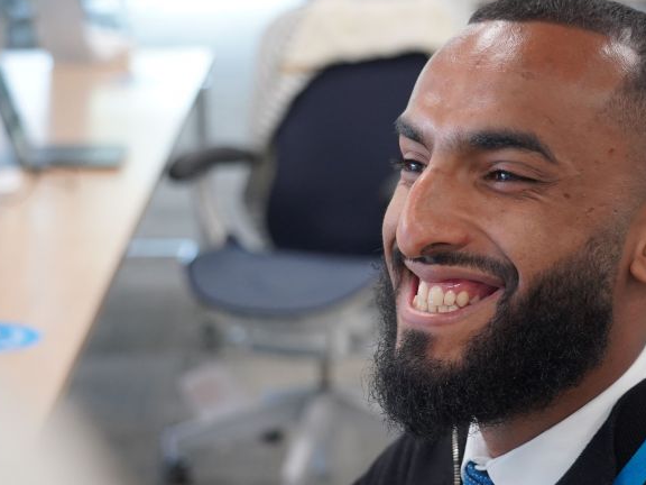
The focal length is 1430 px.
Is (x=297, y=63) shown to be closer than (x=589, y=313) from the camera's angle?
No

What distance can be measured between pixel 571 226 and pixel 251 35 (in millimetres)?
9190

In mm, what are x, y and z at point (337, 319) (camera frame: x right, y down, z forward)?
(30, 167, 3104)

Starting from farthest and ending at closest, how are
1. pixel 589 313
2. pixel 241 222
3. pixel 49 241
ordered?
1. pixel 241 222
2. pixel 49 241
3. pixel 589 313

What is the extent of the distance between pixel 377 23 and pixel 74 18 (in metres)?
1.43

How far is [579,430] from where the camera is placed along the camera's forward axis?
3.44ft

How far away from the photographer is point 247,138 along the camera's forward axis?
22.1 feet

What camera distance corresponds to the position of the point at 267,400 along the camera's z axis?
338 cm

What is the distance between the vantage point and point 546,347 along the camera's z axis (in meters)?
1.02

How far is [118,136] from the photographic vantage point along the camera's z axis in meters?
3.49

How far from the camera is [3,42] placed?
4.77 metres

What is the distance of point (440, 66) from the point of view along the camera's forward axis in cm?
106

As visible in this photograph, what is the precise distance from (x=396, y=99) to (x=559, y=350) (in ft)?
7.83

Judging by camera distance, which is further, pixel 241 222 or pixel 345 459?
pixel 241 222

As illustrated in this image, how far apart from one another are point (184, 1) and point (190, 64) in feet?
24.0

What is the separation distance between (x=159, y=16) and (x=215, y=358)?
7.31 metres

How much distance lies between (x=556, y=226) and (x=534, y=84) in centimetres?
10

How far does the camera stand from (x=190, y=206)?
583 centimetres

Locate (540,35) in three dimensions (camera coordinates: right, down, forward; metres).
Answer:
(0.15, -0.15, 1.02)

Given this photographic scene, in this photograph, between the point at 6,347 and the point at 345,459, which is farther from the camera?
the point at 345,459

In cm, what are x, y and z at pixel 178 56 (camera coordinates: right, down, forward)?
(-49, -63, 484)

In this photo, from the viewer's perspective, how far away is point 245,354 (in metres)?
4.09

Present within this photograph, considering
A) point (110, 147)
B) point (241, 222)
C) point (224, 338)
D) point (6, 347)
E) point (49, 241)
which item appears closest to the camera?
point (6, 347)
